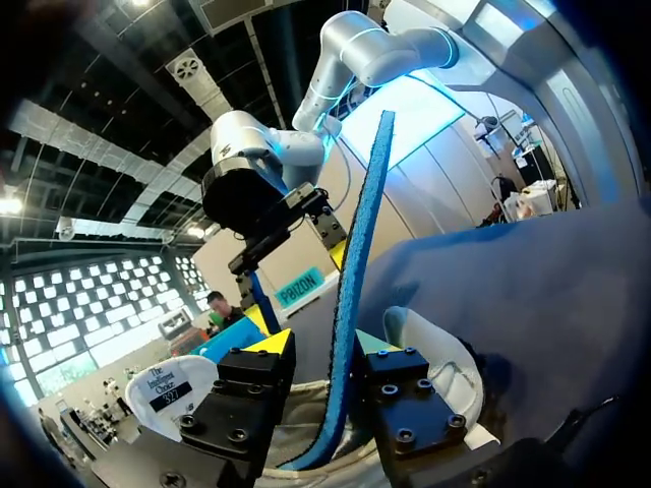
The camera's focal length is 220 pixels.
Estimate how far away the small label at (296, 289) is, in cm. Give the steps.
Physical size ≈ 43.1 cm
Endpoints: (279, 300), (322, 273)
Size in pixels = √((322 - 279)² + (300 - 273)²) = 51 px
Depth = focal length · physical size / size in pixels = 220 · 43.1 / 51 = 185.9 cm
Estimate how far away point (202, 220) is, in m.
6.56
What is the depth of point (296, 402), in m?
0.12
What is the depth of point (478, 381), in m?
0.07
